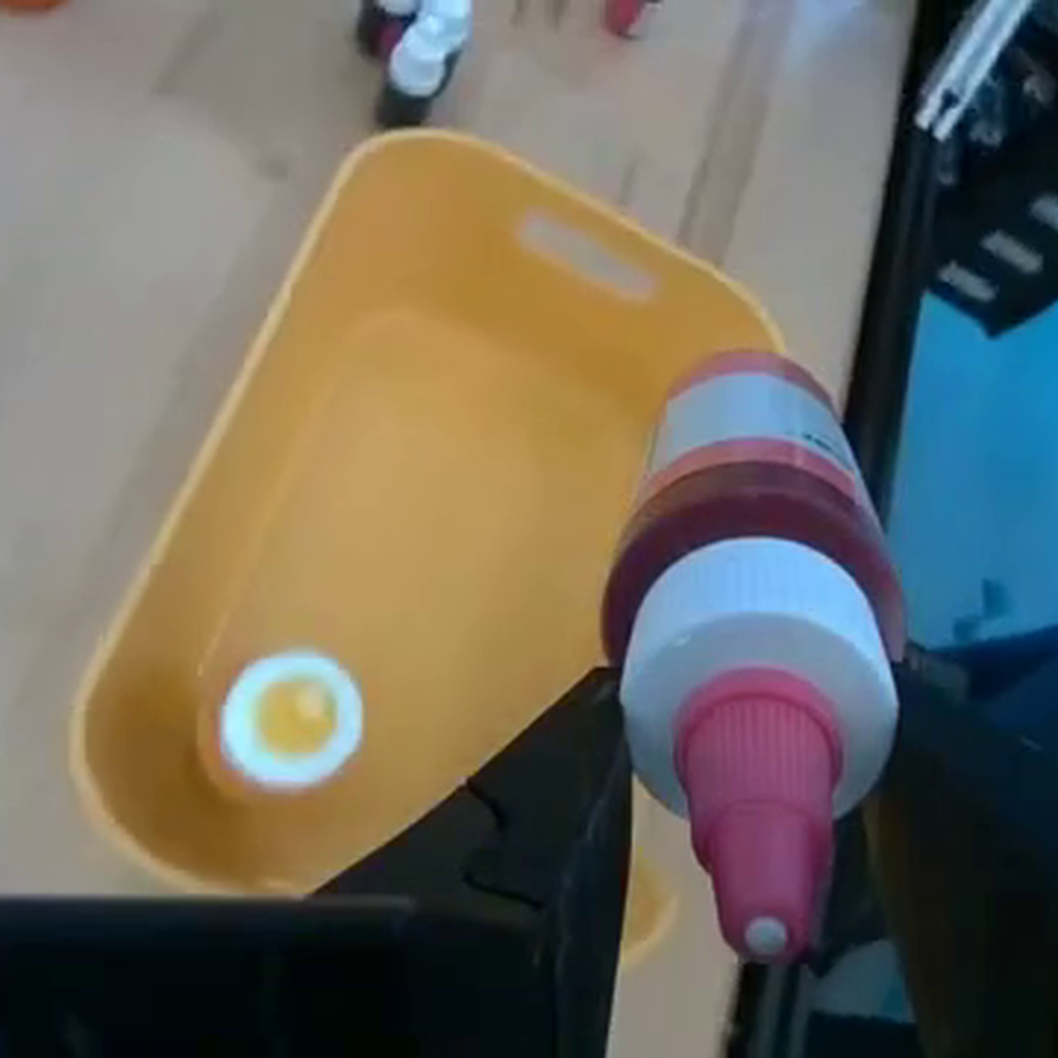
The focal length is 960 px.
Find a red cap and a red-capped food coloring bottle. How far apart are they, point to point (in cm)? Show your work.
Red cap: pixel (759, 745), depth ≈ 8.3 cm
Red-capped food coloring bottle: pixel (753, 618), depth ≈ 9.0 cm
Gap across the image ≈ 1.0 cm
Depth gap = 9.0 - 8.3 = 0.7 cm
Straight-line distance = sqrt(gap across the image^2 + depth gap^2) = sqrt(1.0^2 + 0.7^2) = 1.2 cm
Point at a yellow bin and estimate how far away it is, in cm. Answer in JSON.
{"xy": [389, 539], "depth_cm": 31.4}
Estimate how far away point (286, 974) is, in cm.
3.5
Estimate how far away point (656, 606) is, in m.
0.098
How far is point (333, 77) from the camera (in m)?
0.350
